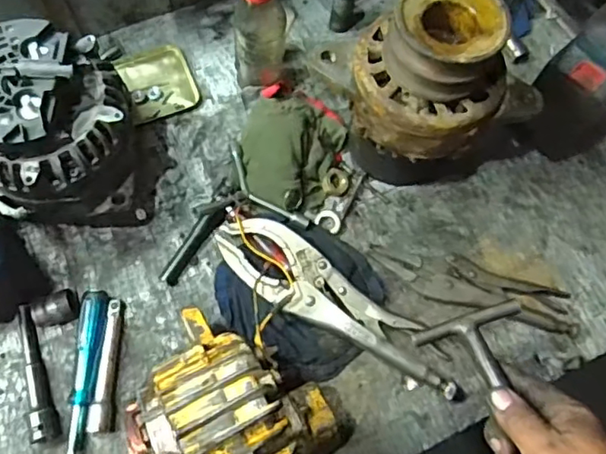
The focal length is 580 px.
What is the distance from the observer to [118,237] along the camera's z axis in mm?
618

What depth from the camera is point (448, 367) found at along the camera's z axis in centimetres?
60.1

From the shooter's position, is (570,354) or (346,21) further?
(346,21)

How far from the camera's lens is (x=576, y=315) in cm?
63.0

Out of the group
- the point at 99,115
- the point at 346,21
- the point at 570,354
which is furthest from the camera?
the point at 346,21

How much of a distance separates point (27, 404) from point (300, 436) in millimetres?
277

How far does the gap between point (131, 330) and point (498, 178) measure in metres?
0.436

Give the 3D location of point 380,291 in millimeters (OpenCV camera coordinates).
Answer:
(77, 63, 609)

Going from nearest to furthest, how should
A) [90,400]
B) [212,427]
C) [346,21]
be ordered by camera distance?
[212,427]
[90,400]
[346,21]

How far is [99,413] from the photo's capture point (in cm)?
54.7

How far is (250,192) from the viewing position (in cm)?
62.4

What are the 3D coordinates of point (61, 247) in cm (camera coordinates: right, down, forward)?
(-26.1, 2.1, 60.9)

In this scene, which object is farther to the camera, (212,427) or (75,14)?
(75,14)

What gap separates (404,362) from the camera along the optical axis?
57.8 centimetres

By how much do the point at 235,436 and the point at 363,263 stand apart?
24.1 cm

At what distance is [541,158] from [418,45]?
0.305 meters

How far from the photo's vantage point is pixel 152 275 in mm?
607

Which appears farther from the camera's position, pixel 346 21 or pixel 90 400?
pixel 346 21

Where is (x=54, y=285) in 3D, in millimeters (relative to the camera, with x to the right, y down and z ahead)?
(-259, 59, 592)

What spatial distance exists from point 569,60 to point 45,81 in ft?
1.626

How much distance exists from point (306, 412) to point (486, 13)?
0.355 metres

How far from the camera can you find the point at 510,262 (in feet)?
2.110

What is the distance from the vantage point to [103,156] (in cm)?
51.3
